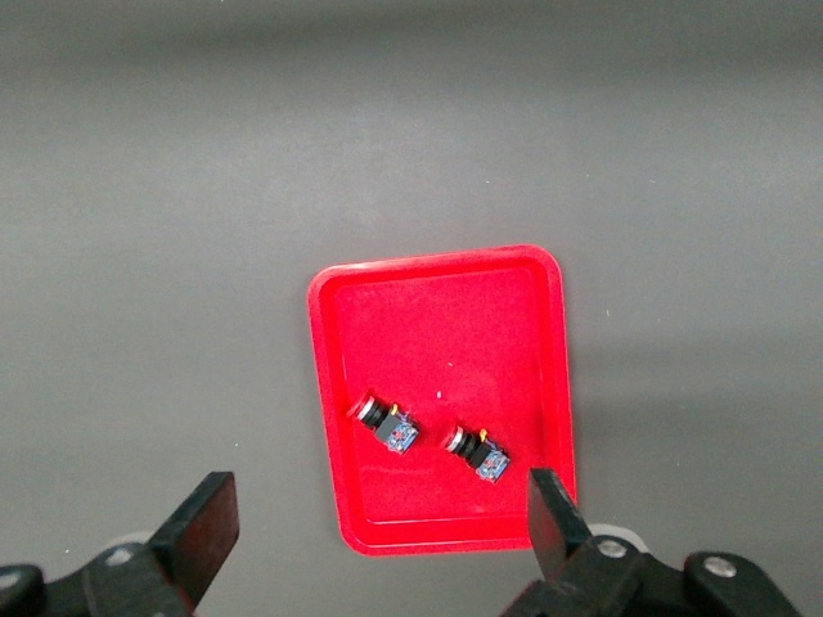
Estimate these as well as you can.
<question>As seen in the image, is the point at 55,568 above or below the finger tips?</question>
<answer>below</answer>
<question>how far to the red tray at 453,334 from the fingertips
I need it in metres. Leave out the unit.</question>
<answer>0.391</answer>
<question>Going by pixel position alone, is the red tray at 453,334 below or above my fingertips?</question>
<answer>above</answer>
